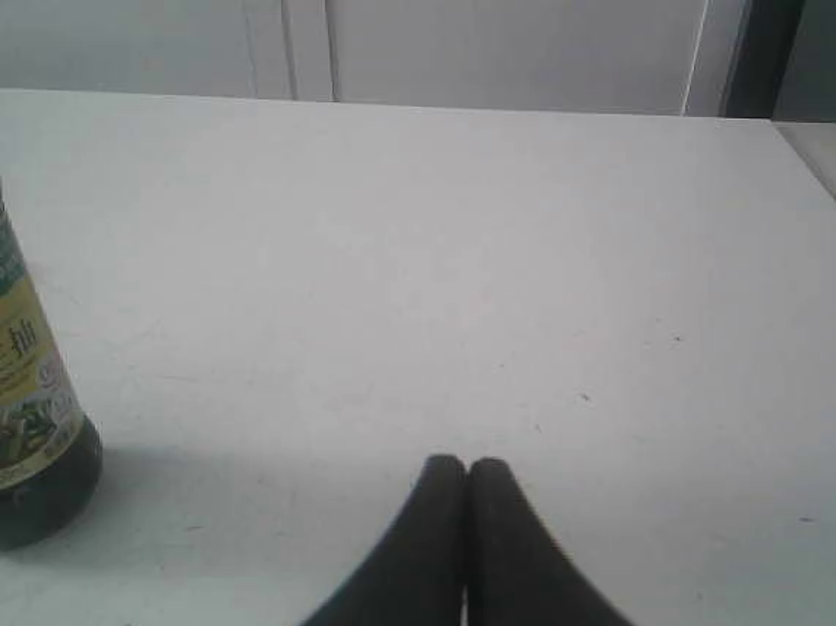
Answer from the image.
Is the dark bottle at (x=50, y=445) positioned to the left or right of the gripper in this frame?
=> Left.
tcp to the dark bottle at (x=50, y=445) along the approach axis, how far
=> 14.4 cm.
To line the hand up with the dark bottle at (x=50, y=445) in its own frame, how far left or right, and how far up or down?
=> 15.6 cm left, then 7.0 cm down.
